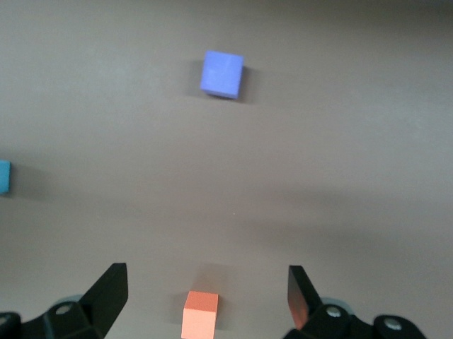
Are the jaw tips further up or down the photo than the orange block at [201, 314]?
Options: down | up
up
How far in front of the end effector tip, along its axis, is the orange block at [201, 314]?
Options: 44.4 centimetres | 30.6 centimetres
30.6 centimetres
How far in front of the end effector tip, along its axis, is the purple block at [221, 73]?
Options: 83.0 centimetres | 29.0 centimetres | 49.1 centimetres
29.0 centimetres
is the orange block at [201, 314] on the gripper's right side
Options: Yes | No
No
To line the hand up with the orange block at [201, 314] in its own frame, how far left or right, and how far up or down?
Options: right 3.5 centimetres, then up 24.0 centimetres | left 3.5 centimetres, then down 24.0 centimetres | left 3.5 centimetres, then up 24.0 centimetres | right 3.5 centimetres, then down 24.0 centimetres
left 3.5 centimetres, then down 24.0 centimetres
